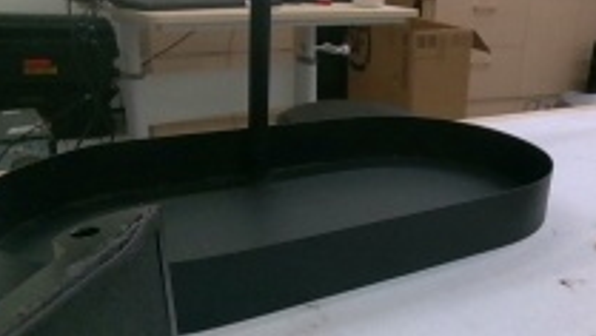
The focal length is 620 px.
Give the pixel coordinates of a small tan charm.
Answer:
Can't see any small tan charm
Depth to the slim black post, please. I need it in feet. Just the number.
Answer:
1.2
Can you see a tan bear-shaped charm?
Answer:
No
